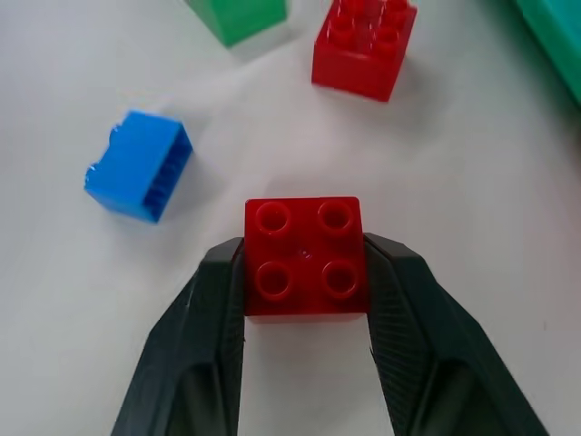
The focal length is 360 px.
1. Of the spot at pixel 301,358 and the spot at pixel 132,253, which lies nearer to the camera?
the spot at pixel 301,358
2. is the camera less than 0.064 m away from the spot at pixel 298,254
no
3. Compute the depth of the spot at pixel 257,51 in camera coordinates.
about 0.150 m
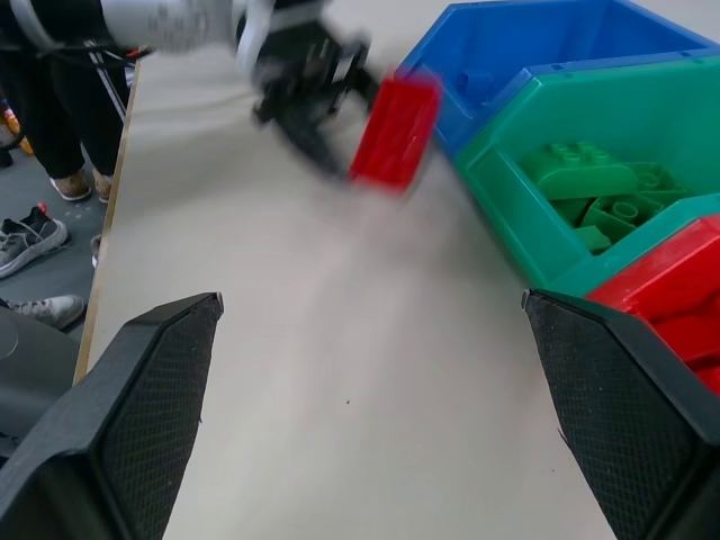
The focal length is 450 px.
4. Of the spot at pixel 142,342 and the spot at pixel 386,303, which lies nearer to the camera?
the spot at pixel 142,342
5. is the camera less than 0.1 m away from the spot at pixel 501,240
no
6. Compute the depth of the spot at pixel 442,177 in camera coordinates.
about 0.300 m
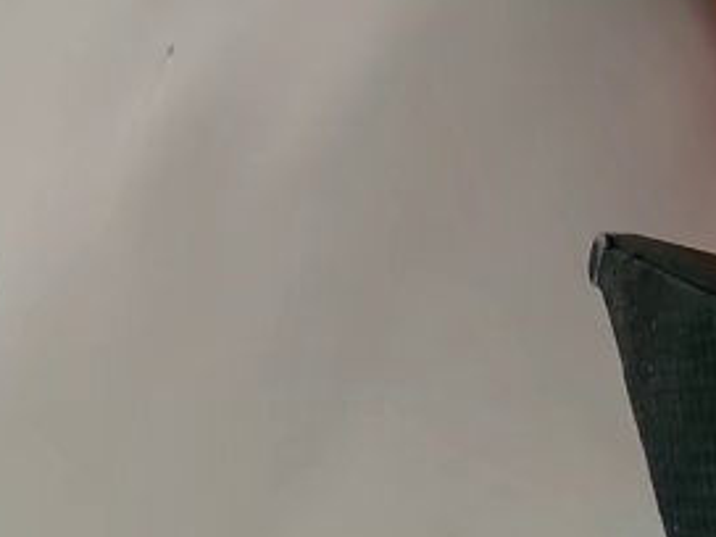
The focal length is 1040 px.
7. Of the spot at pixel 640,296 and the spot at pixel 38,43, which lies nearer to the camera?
the spot at pixel 640,296
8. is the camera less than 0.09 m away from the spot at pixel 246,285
no
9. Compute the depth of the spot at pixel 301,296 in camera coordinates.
about 0.187 m
